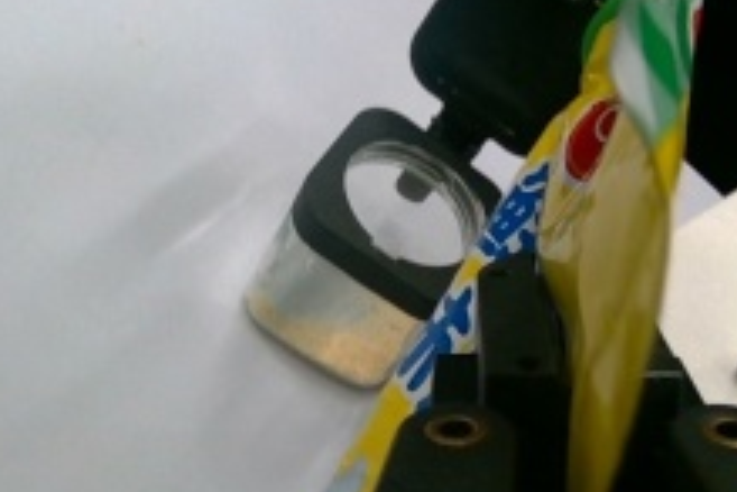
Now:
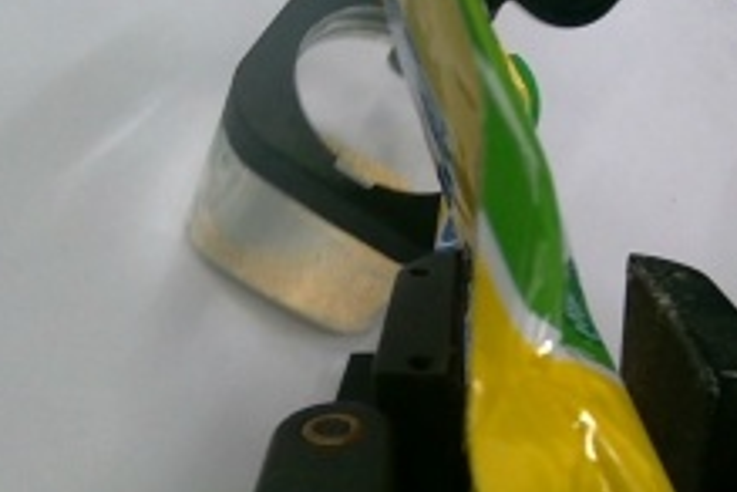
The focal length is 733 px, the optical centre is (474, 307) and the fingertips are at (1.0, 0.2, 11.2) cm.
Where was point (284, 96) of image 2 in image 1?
[338, 195]
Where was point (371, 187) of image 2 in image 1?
[398, 260]
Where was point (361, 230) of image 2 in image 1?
[390, 293]
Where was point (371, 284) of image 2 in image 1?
[388, 340]
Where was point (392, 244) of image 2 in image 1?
[412, 303]
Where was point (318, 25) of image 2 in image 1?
[359, 151]
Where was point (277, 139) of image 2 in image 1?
[333, 225]
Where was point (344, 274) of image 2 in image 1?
[367, 335]
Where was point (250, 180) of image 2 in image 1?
[307, 257]
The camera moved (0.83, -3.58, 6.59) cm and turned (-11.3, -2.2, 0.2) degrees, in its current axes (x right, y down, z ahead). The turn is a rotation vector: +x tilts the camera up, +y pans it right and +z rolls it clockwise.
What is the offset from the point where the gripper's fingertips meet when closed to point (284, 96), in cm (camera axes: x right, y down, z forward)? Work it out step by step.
In image 1: (338, 195)
Lens distortion: small
Without the rotation = (338, 195) rotated by (11.3, 2.2, -0.2) degrees = (360, 42)
Disparity in x = 360 - 284 = 76 px
Pixels from centre = 360 - 474 = -114 px
Depth = (focal length * move right - pixels from centre * move ahead) / disparity = (733 * 0.83 - (-114) * 6.59) / 76 = (608.39 - (-751.26)) / 76 = 1359.65 / 76 = 17.9 cm
Right of the camera = (x - centre x) * depth / focal length = (284 - 474) * 17.9 / 733 = -4.6 cm
Down from the camera = (y - centre y) * depth / focal length = (96 - 307) * 17.9 / 733 = -5.2 cm
From the fingertips = (right, down, depth) - fingertips = (-4.6, -5.2, 17.9) - (1.0, 0.2, 11.2) = (-5.6, -5.4, 6.7) cm
Between the fingers? no
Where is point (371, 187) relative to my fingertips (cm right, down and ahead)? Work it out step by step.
In image 1: (398, 260)
Lens distortion: small
Without the rotation = (398, 260) rotated by (11.3, 2.2, -0.2) degrees = (424, 112)
Disparity in y = 112 - 187 = -75 px
Pixels from centre = 112 - 307 = -195 px
Depth = (focal length * move down - pixels from centre * move ahead) / disparity = (733 * (-3.58) - (-195) * 6.59) / (-75) = (-2624.14 - (-1285.05)) / (-75) = -1339.09 / (-75) = 17.9 cm
Right of the camera = (x - centre x) * depth / focal length = (371 - 474) * 17.9 / 733 = -2.5 cm
Down from the camera = (y - centre y) * depth / focal length = (187 - 307) * 17.9 / 733 = -2.9 cm
From the fingertips = (right, down, depth) - fingertips = (-2.5, -2.9, 17.9) - (1.0, 0.2, 11.2) = (-3.5, -3.1, 6.7) cm
Between the fingers? no
